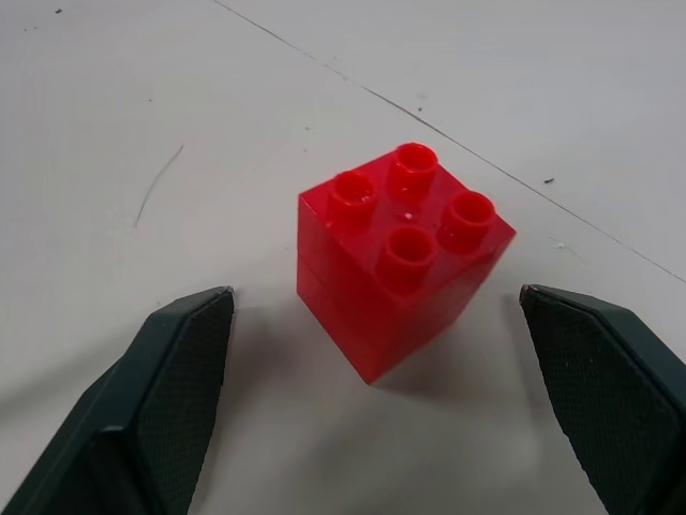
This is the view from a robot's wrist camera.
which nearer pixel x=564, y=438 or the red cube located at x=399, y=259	the red cube located at x=399, y=259
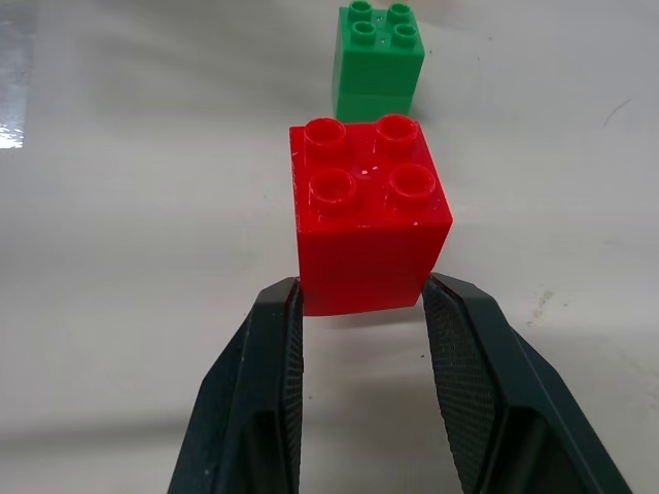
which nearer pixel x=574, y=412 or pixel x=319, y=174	pixel x=574, y=412
